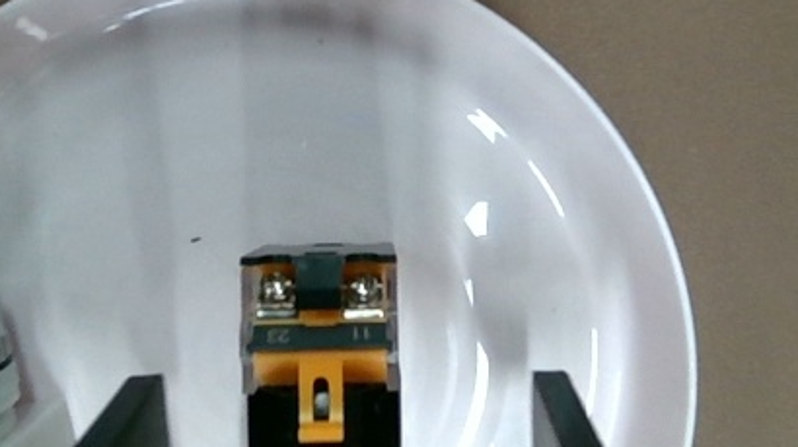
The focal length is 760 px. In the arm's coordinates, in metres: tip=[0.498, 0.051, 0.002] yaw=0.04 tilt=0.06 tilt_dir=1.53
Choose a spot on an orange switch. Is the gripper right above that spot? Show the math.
Orange switch: pixel (322, 376)
Going straight down, the gripper lands at: (348, 397)
Gap right in the image ≈ -0.003 m
Gap up in the image ≈ 0.016 m
Image right, in the arm's axes = (cos(yaw), sin(yaw)) = (cos(0.04), sin(0.04)) = (0.999, 0.040)
Image up, in the arm's axes = (-sin(yaw), cos(yaw)) = (-0.040, 0.999)
Move = gap right · image right + gap up · image up = -0.003 · (0.999, 0.040) + 0.016 · (-0.040, 0.999) = (-0.004, 0.016) m
Target = tip + move = (0.498, 0.051) + (-0.004, 0.016) = (0.494, 0.067) m
Distance to move = √((-0.004)² + 0.016²) = 0.016 m
Lined up (within 0.02 m)? 0.016 < 0.02, so yes
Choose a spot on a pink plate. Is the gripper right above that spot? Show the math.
Pink plate: pixel (547, 240)
Going straight down, the gripper lands at: (348, 397)
Gap right in the image ≈ 0.043 m
Gap up in the image ≈ 0.034 m
Image right, in the arm's axes = (cos(yaw), sin(yaw)) = (cos(0.04), sin(0.04)) = (0.999, 0.040)
Image up, in the arm's axes = (-sin(yaw), cos(yaw)) = (-0.040, 0.999)
Move = gap right · image right + gap up · image up = 0.043 · (0.999, 0.040) + 0.034 · (-0.040, 0.999) = (0.042, 0.036) m
Target = tip + move = (0.498, 0.051) + (0.042, 0.036) = (0.540, 0.087) m
Distance to move = √(0.042² + 0.036²) = 0.055 m
Lined up (within 0.02 m)? 0.055 ≥ 0.02, so no
